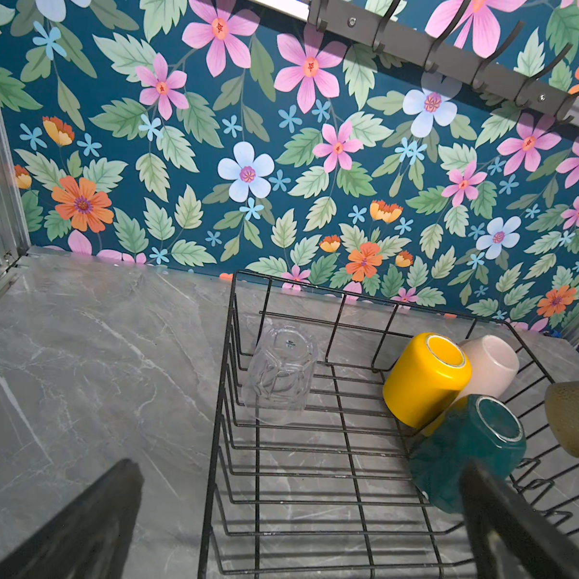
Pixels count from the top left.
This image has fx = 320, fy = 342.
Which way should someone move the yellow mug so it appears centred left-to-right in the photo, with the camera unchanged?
Left.
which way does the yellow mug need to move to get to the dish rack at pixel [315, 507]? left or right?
Left.
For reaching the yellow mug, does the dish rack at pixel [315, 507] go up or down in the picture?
Up.
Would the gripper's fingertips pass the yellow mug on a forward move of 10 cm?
No.
